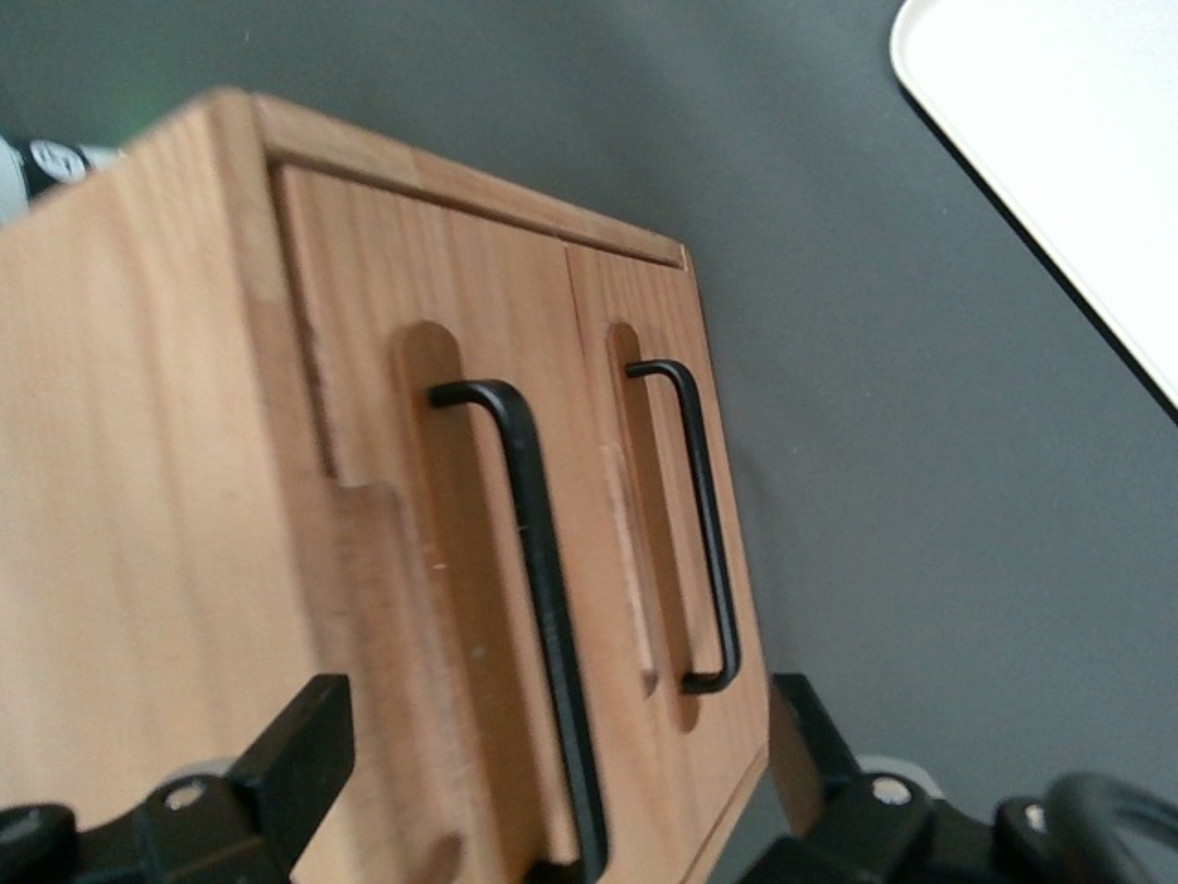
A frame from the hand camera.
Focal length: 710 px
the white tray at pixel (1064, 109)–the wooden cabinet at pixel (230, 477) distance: 16 inches
